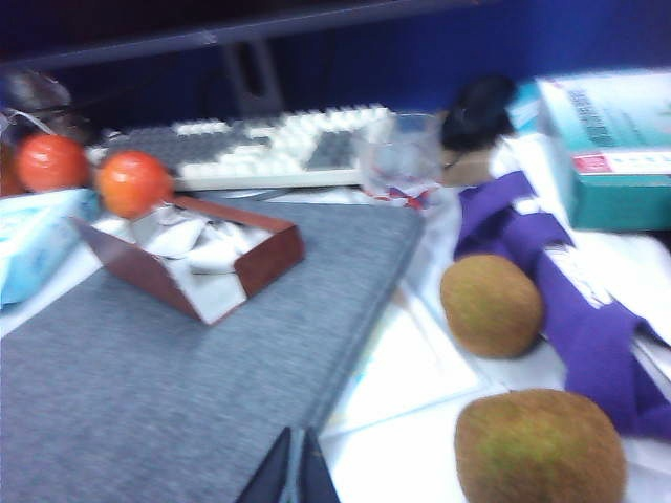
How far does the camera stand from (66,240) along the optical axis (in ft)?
1.676

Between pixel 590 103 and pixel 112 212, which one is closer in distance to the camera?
pixel 590 103

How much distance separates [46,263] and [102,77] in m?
0.356

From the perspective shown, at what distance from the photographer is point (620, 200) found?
0.275 m

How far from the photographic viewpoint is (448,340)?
1.033ft

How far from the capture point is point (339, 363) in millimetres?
278

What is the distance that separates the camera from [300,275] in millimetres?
348

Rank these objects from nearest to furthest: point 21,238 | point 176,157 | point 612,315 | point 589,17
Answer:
point 612,315, point 21,238, point 589,17, point 176,157

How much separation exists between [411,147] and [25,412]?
335 millimetres

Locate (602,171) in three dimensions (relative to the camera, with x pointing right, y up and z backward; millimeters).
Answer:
(152, 46, -279)

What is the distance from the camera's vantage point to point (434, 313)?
0.338 meters

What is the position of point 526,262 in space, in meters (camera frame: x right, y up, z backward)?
(0.116, -0.008, -0.298)

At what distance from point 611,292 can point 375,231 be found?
0.572 feet

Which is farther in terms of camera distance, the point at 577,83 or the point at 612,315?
the point at 577,83

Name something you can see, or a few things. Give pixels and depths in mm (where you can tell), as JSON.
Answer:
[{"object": "keyboard", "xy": [273, 140], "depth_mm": 588}, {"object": "purple strap", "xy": [566, 283], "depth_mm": 268}, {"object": "glasses case", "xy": [189, 257]}]

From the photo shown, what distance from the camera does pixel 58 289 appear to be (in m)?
0.457

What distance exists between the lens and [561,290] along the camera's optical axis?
268 mm

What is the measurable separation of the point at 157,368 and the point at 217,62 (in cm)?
49.6
